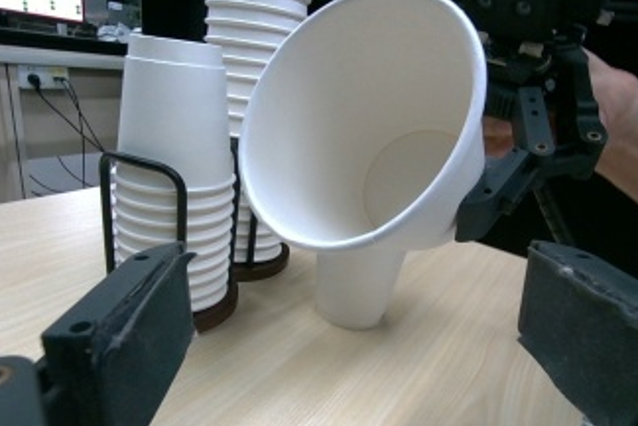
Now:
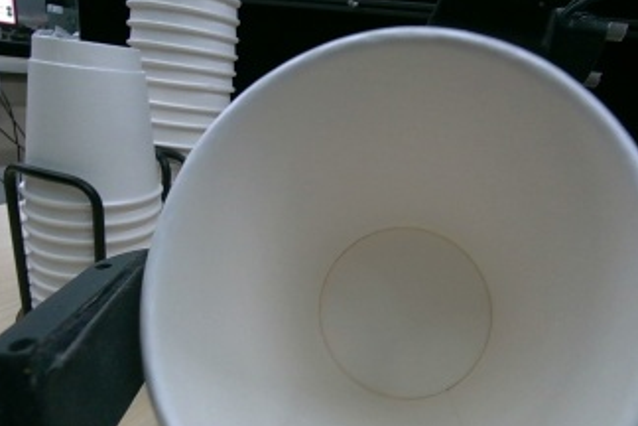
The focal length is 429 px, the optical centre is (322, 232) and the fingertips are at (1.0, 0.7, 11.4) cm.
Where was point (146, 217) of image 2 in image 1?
[222, 203]
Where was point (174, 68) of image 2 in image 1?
[248, 63]
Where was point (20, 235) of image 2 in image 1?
[110, 217]
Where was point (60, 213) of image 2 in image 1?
[147, 198]
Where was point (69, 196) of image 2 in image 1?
[157, 181]
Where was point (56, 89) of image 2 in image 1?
[148, 84]
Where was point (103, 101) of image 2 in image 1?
[189, 95]
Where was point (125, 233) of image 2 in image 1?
[204, 217]
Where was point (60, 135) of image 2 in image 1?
[149, 125]
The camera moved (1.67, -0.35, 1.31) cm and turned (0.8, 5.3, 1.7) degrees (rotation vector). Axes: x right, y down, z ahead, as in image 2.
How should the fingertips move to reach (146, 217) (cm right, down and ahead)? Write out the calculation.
Match in image 1: (222, 203)
Lens distortion: small
Corrected for the turn = (222, 203) rotated by (-0.8, -5.3, -1.7) degrees = (178, 212)
Disparity in x = 178 - 146 = 32 px
Pixels from centre = 178 - 322 = -144 px
Depth = (focal length * move right - pixels from centre * move ahead) / disparity = (429 * 1.67 - (-144) * 1.31) / 32 = (716.43 - (-188.64)) / 32 = 905.07 / 32 = 28.3 cm
Right of the camera = (x - centre x) * depth / focal length = (146 - 322) * 28.3 / 429 = -11.6 cm
Down from the camera = (y - centre y) * depth / focal length = (217 - 232) * 28.3 / 429 = -1.0 cm
Offset = (right, down, depth) - fingertips = (-11.6, -1.0, 28.3) - (1.0, 0.7, 11.4) = (-12.6, -1.7, 16.9) cm
Between the fingers? no
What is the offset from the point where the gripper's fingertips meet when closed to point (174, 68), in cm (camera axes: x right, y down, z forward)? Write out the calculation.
Match in image 1: (248, 63)
Lens distortion: small
Corrected for the turn = (248, 63) rotated by (-0.8, -5.3, -1.7) degrees = (202, 69)
Disparity in x = 202 - 174 = 28 px
Pixels from centre = 202 - 322 = -120 px
Depth = (focal length * move right - pixels from centre * move ahead) / disparity = (429 * 1.67 - (-120) * 1.31) / 28 = (716.43 - (-157.2)) / 28 = 873.63 / 28 = 31.2 cm
Right of the camera: about -10.9 cm
Down from the camera: about -12.1 cm
Offset = (right, down, depth) - fingertips = (-10.9, -12.1, 31.2) - (1.0, 0.7, 11.4) = (-11.9, -12.8, 19.8) cm
Between the fingers? no
